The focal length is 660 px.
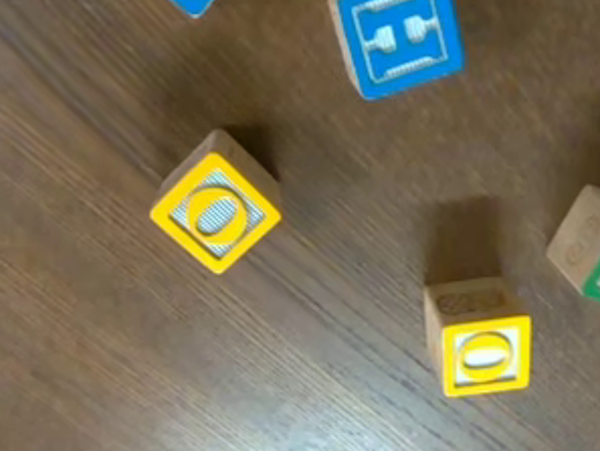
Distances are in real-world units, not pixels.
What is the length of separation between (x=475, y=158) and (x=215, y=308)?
0.363ft

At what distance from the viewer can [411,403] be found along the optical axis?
272 mm

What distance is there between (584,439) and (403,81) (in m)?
0.187

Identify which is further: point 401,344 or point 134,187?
point 401,344

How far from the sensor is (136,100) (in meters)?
0.222

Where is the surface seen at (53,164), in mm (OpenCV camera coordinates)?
(-87, -21, 229)

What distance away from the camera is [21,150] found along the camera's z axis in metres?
0.226

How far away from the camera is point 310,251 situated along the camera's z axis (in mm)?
245

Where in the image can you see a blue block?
(398, 27)

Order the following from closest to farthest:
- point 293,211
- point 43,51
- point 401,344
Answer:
point 43,51 < point 293,211 < point 401,344

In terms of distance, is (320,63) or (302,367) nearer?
(320,63)

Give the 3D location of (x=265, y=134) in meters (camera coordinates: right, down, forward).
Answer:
(-0.012, -0.031, 0.229)

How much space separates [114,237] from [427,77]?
12.4cm

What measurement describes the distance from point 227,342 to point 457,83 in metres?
0.128

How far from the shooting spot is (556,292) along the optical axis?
256mm

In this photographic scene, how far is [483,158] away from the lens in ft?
0.772

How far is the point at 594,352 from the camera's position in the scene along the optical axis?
267 mm

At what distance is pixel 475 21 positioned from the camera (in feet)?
0.717
